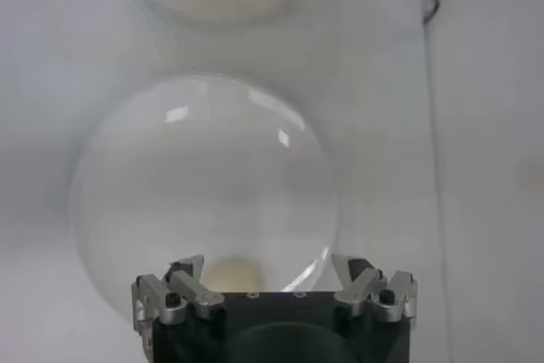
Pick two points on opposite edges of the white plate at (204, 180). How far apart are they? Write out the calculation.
Actual span ≈ 31.8 cm
Edge pixels: (71, 210), (330, 168)
Apparent span = √((330 − 71)² + (210 − 168)²) = 262 px
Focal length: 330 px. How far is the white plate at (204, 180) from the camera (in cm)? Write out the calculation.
Depth = focal length × actual span ÷ apparent span = 330 × 31.8 ÷ 262 = 40.1 cm
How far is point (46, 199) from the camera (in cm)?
36.2
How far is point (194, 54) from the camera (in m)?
0.41
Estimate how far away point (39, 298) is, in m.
0.36
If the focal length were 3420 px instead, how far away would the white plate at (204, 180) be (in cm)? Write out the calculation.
Depth = focal length × actual span ÷ apparent span = 3420 × 31.8 ÷ 262 = 415.1 cm
